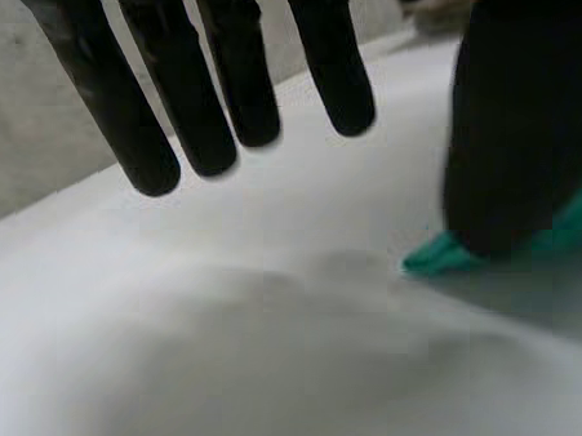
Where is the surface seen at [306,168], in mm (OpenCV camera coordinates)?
(9, -29, 300)

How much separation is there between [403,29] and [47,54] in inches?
26.23

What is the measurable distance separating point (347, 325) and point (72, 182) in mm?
489

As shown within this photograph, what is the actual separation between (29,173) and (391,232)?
18.15 inches

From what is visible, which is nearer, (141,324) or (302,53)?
(141,324)

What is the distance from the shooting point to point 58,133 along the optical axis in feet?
1.786

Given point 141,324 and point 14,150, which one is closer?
point 141,324

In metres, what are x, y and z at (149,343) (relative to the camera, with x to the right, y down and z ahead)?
(-0.048, 0.043, 0.175)

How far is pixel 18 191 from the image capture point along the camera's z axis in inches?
20.52

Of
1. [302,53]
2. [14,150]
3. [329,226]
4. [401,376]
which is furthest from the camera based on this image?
[302,53]

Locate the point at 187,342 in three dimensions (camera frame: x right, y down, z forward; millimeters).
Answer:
(-34, 41, 167)

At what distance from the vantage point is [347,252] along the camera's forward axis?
18.5cm

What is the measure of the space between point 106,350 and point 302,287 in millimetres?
73

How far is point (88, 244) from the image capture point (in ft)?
1.026

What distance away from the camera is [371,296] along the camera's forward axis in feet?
0.508

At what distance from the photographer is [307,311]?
0.521 ft

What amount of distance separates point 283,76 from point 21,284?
1.806ft

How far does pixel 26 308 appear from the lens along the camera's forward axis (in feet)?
0.809

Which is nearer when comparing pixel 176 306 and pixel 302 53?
pixel 176 306

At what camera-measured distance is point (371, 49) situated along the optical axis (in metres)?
0.734

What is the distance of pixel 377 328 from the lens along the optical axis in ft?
0.458

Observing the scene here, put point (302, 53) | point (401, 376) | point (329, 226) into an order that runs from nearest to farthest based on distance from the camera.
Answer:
point (401, 376), point (329, 226), point (302, 53)

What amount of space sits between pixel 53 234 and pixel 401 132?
25.4 centimetres
